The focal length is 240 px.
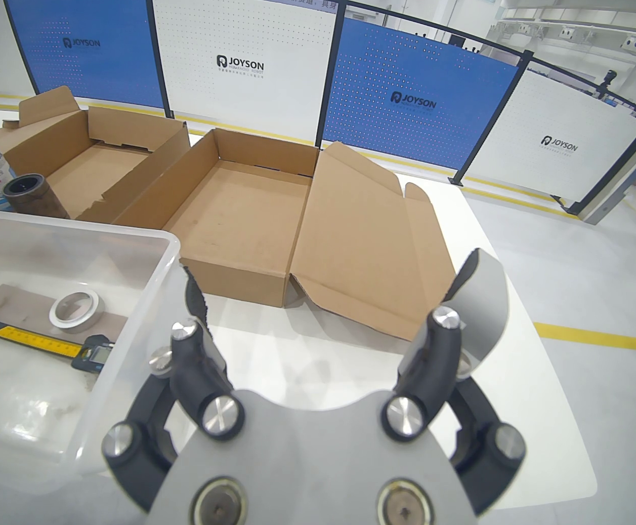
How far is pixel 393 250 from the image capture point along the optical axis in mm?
374

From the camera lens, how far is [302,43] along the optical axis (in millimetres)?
1748

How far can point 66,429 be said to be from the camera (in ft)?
0.640

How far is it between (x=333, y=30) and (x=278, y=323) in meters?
2.278

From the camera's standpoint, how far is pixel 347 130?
2202mm

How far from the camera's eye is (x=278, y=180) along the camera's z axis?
1.588ft

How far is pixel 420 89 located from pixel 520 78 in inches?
30.20

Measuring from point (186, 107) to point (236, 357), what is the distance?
2740 mm

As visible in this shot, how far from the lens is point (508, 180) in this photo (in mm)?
2347

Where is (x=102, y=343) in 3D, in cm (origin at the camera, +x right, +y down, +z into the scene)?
(-21.4, 8.1, 23.1)

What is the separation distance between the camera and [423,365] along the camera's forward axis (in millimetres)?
73

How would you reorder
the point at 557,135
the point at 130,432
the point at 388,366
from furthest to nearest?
the point at 557,135
the point at 388,366
the point at 130,432

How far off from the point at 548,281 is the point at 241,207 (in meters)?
2.099

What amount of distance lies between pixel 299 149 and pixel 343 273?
30.0cm

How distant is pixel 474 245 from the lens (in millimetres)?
459

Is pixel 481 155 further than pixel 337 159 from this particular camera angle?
Yes

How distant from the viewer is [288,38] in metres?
1.735

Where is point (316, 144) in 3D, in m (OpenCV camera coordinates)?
(-0.010, -1.154, 2.319)

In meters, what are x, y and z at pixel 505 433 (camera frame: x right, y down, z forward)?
(0.051, 0.046, 0.063)

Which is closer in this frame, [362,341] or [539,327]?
[362,341]

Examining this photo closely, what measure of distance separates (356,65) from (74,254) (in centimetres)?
228.7

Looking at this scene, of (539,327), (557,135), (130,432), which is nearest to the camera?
(130,432)

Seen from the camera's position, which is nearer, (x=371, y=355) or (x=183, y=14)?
(x=371, y=355)
